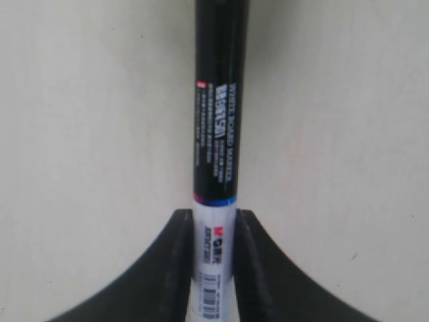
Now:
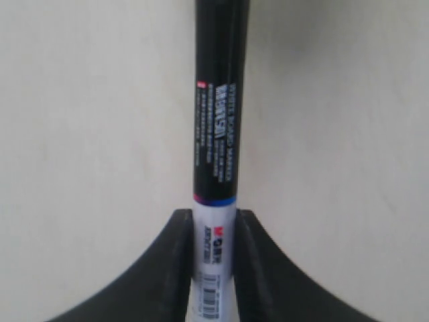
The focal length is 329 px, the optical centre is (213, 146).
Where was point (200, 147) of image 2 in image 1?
moved
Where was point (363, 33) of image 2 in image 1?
out of view
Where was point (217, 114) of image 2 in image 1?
moved
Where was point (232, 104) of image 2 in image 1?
moved
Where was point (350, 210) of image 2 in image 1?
[344, 20]
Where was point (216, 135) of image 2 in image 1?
moved
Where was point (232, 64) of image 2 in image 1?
moved
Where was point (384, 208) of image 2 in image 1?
[383, 15]
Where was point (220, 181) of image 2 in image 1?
moved
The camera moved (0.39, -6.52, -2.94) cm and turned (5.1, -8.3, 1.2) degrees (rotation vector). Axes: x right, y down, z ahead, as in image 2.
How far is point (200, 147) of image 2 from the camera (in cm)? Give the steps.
Match in image 1: it moved, so can't triangulate
Depth by eye ~ 9.3 cm
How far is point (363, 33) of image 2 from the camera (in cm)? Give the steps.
Match in image 1: out of view, so can't triangulate
Depth by eye ~ 13.1 cm
